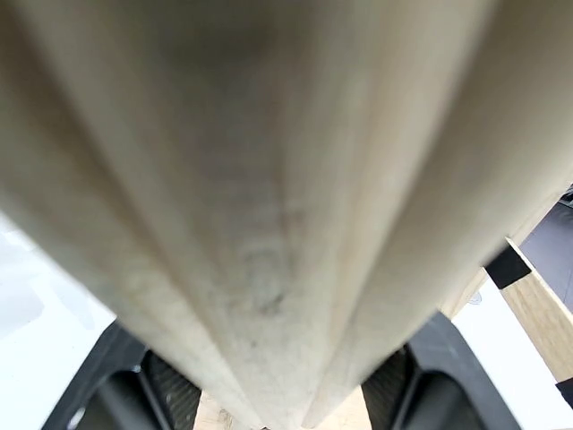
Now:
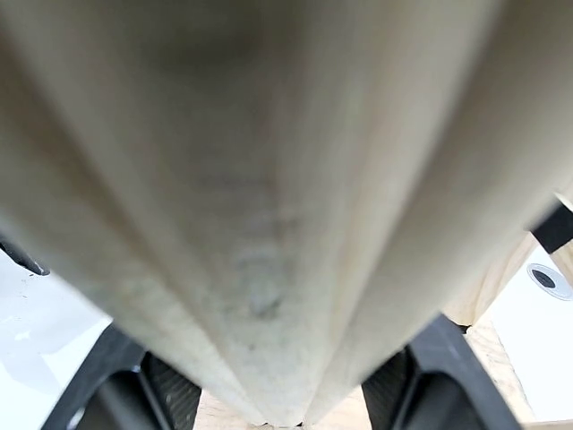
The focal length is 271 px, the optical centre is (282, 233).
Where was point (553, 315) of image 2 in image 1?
hidden
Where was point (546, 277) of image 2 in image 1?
hidden
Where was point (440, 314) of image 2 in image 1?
on the gripper
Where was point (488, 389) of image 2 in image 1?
on the gripper
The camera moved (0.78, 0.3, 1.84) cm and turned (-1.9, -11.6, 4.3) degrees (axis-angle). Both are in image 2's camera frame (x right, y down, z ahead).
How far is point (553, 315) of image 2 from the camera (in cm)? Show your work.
Match in image 1: hidden, so can't triangulate
Estimated depth ≈ 27.0 cm
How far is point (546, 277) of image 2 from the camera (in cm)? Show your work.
Match in image 1: hidden, so can't triangulate
Estimated depth ≈ 31.0 cm
